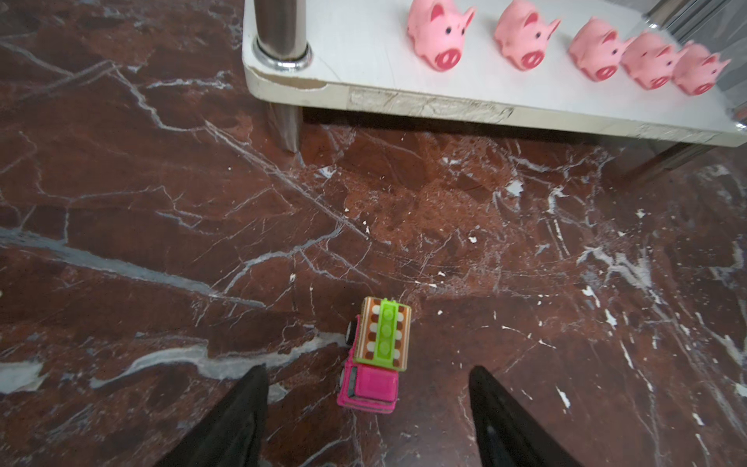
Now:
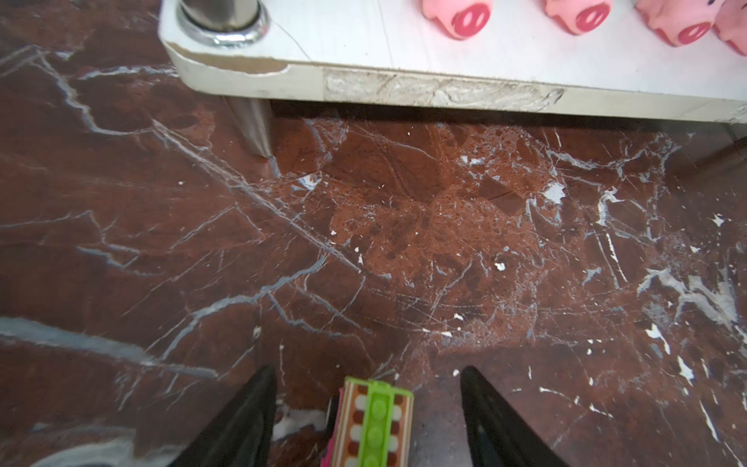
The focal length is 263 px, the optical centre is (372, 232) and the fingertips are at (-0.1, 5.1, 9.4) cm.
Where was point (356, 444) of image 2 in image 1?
[374, 334]
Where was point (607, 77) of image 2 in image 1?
[545, 100]
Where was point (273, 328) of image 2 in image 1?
[304, 275]
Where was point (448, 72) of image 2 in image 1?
[433, 93]
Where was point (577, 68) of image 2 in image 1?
[523, 93]
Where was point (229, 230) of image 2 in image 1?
[268, 205]
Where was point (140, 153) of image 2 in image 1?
[197, 145]
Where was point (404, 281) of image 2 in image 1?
[400, 246]
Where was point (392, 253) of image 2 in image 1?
[391, 226]
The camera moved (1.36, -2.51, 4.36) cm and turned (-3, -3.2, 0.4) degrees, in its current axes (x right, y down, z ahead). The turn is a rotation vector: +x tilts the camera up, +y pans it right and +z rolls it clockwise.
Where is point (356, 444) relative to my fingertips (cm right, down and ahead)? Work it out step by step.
Match in image 1: (374, 334)
Lens distortion: small
Corrected for the turn = (374, 334) rotated by (3, 3.2, -0.4) degrees = (389, 319)
Shift in y = 319 - 444 = -125 px
Pixels from centre = 319 - 232 = 87 px
Depth = (focal length * move down - pixels from centre * move ahead) / shift = (263 * (-2.51) - 87 * 4.36) / (-125) = (-660.13 - 379.32) / (-125) = -1039.45 / (-125) = 8.3 cm
Right of the camera: about -0.5 cm
Down from the camera: about 6.3 cm
Offset = (right, down, depth) - fingertips = (-0.5, 6.3, 8.3) - (-0.1, 5.1, 9.4) = (-0.4, 1.2, -1.1) cm
Between the fingers? yes
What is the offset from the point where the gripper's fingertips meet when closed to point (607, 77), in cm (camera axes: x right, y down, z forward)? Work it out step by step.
Match in image 1: (545, 100)
Lens distortion: small
Corrected for the turn = (545, 100) rotated by (3, 3.2, -0.4) degrees = (571, 75)
Shift in x = 571 - 607 = -36 px
Pixels from centre = 571 - 372 = 199 px
Depth = (focal length * move right - pixels from centre * move ahead) / shift = (263 * 1.36 - 199 * 4.36) / (-36) = (357.68 - 867.64) / (-36) = -509.96 / (-36) = 14.2 cm
Right of the camera: about 12.8 cm
Down from the camera: about -7.9 cm
Offset = (right, down, depth) - fingertips = (12.8, -7.9, 14.2) - (-0.1, 5.1, 9.4) = (12.9, -13.0, 4.8) cm
Between the fingers? no
